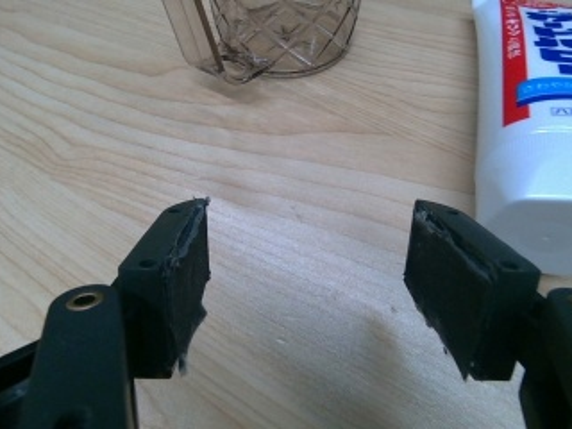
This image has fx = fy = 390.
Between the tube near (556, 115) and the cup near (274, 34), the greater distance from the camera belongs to the cup.
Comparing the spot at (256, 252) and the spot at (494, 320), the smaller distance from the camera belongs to the spot at (494, 320).
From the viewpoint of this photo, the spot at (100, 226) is 0.146 meters away.
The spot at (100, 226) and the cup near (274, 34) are 0.110 meters apart.
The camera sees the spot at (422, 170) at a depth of 0.155 meters.
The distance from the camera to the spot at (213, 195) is 0.152 meters.
